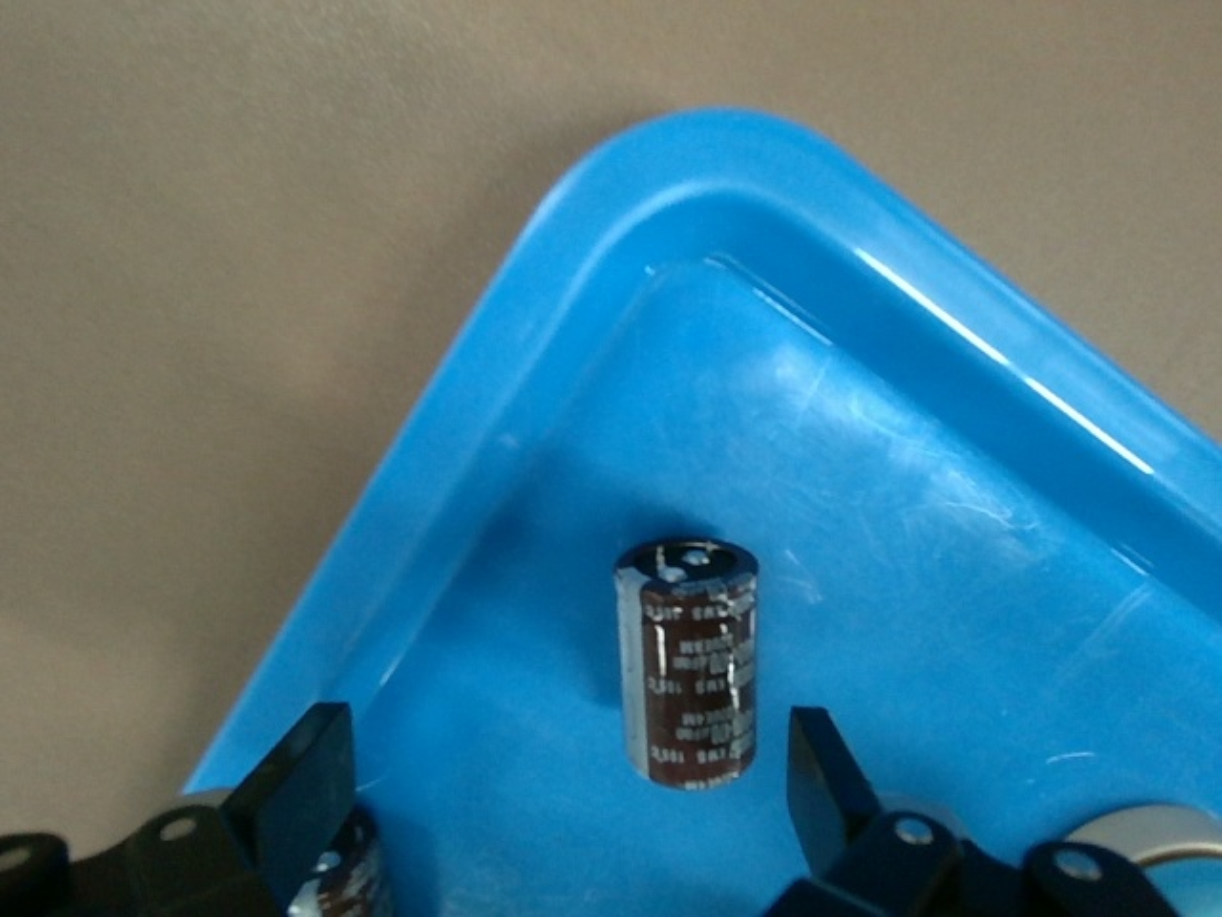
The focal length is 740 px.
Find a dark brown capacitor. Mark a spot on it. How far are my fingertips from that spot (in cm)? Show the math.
Where the fingertips would meet: at (570, 746), depth: about 16.4 cm
Dark brown capacitor: at (688, 661), depth: about 14.3 cm
Forward = object depth - fingertip depth = 14.3 - 16.4 = -2.1 cm
Right of the fingertips: about 2.4 cm
Down from the fingertips: about -2.4 cm
Straight-line distance = sqrt(forward^2 + right^2 + down^2) = sqrt((-2.1)^2 + 2.4^2 + (-2.4)^2) = 4.0 cm
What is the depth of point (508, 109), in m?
0.146
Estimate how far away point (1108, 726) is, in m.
0.183
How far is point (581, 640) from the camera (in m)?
0.173
